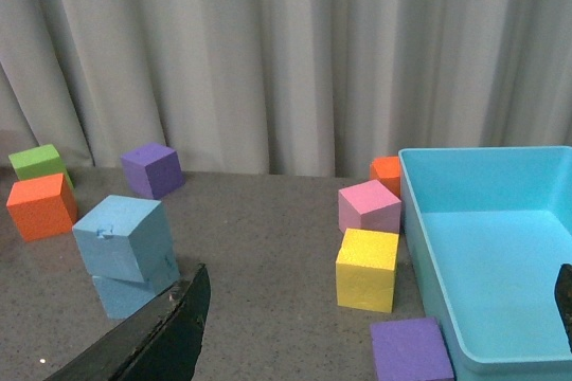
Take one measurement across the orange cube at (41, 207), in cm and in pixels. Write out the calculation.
Real span ≈ 8.2 cm
Edge pixels: (35, 179), (49, 237)
Span in the image = √((49 - 35)² + (237 - 179)²) = 60 px
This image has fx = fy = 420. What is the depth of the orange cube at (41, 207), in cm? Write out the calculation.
Depth = focal length · real span / span in the image = 420 · 8.2 / 60 = 57.4 cm
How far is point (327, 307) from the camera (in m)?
0.46
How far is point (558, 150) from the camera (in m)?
0.57
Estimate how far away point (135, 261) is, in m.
0.40
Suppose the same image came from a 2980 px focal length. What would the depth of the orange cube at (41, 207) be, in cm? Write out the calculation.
Depth = focal length · real span / span in the image = 2980 · 8.2 / 60 = 407.3 cm
